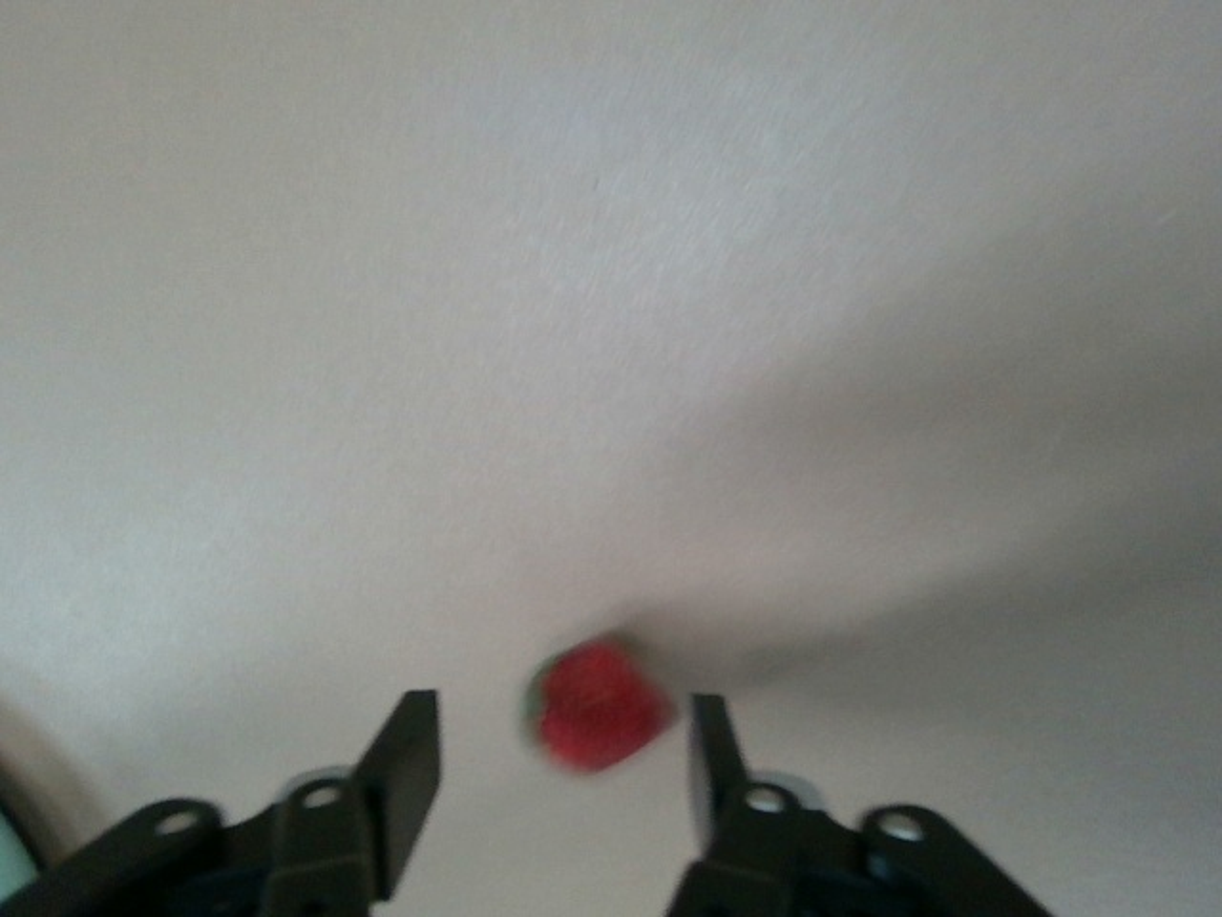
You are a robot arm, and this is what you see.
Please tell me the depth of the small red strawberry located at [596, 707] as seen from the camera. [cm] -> Maybe 19.7 cm.
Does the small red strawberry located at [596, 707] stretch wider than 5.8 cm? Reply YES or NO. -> NO
